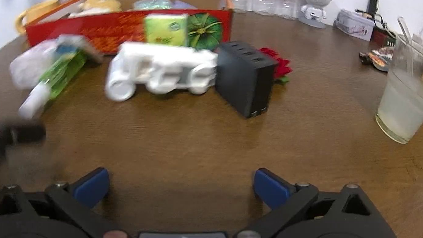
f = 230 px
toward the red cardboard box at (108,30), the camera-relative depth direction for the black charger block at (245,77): farther
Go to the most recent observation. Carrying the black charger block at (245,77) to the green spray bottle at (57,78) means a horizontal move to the left in the frame.
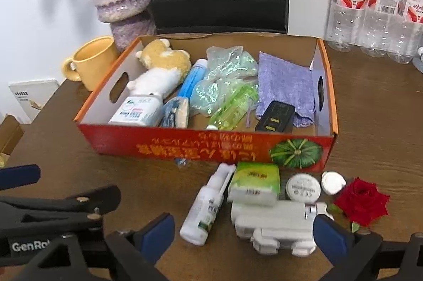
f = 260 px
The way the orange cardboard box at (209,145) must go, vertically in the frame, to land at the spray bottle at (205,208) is down.
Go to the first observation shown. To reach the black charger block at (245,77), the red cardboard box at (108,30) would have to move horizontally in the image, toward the right.
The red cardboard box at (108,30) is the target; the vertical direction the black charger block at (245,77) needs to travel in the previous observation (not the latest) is up.
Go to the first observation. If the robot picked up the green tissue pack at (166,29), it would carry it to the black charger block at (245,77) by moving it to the right in the frame.
